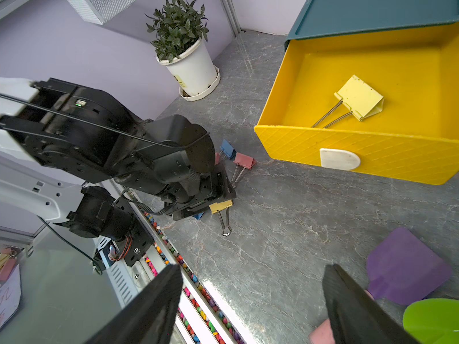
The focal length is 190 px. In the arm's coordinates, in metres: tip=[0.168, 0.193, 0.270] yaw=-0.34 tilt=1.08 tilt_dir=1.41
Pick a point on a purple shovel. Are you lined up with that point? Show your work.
Purple shovel: at (406, 265)
Spot straight below the gripper: (303, 298)
Offset right in the image ≈ 0.146 m
Offset up in the image ≈ 0.035 m
Image right, in the arm's axes = (cos(yaw), sin(yaw)) = (cos(-0.34), sin(-0.34)) = (0.943, -0.333)
Image up, in the arm's axes = (-sin(yaw), cos(yaw)) = (0.333, 0.943)
Move = offset right × image right + offset up × image up = 0.146 × (0.943, -0.333) + 0.035 × (0.333, 0.943) = (0.149, -0.016) m
New position = tip + move = (0.168, 0.193) + (0.149, -0.016) = (0.317, 0.177) m
Distance to move = √(0.149² + (-0.016)²) = 0.150 m
Lined up (within 0.02 m)? 0.150 ≥ 0.02, so no
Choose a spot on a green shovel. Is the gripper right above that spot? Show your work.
Green shovel: at (456, 321)
Spot straight below the gripper: (303, 298)
Offset right in the image ≈ 0.177 m
Offset up in the image ≈ -0.023 m
Image right, in the arm's axes = (cos(yaw), sin(yaw)) = (cos(-0.34), sin(-0.34)) = (0.943, -0.333)
Image up, in the arm's axes = (-sin(yaw), cos(yaw)) = (0.333, 0.943)
Move = offset right × image right + offset up × image up = 0.177 × (0.943, -0.333) + (-0.023) × (0.333, 0.943) = (0.159, -0.081) m
New position = tip + move = (0.168, 0.193) + (0.159, -0.081) = (0.327, 0.112) m
Distance to move = √(0.159² + (-0.081)²) = 0.178 m
Lined up (within 0.02 m)? 0.178 ≥ 0.02, so no
